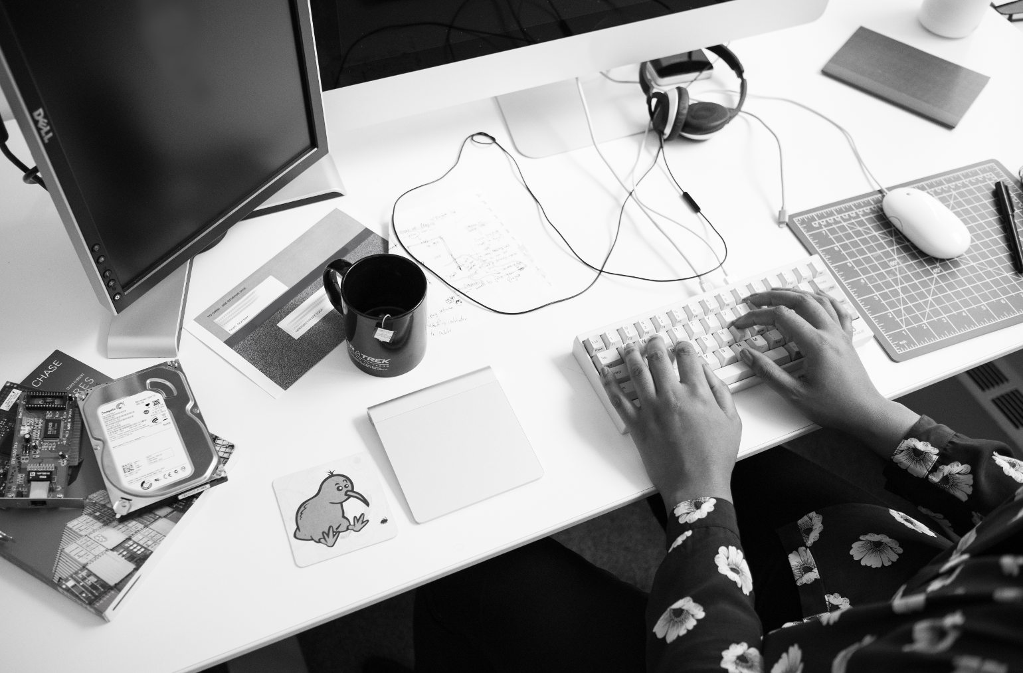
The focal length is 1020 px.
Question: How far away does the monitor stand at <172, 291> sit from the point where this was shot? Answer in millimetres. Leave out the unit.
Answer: 1050

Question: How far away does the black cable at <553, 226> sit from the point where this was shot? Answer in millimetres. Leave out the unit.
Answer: 1170

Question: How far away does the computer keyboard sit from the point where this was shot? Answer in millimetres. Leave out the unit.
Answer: 1071

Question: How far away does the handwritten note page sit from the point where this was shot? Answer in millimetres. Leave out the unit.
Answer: 1138

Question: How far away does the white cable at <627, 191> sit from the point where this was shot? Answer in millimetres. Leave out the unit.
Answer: 1207

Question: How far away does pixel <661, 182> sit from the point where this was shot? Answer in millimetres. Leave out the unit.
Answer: 1221

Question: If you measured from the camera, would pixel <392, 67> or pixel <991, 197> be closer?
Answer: pixel <392, 67>

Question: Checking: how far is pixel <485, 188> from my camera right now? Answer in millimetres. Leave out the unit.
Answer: 1193

